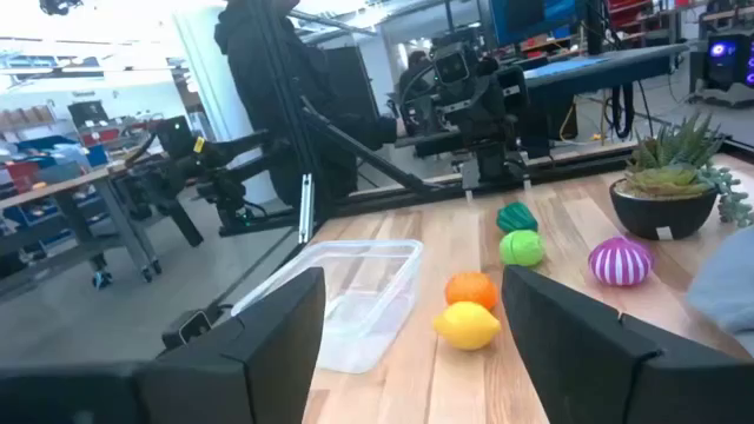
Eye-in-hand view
For the bright green toy veg @ (522, 249) to reach the location of the grey cloth @ (721, 292), what distances along the camera's left/right, up/down and forward/back are needed? A rough figure will do.
10 cm right, 2 cm down and 15 cm back

From the viewpoint of the camera, is the grey cloth @ (721, 292) to the right or left of the orange fruit @ (469, 287)?
Right

To move away from the orange fruit @ (469, 287), should the gripper go up or down in the image?
Up

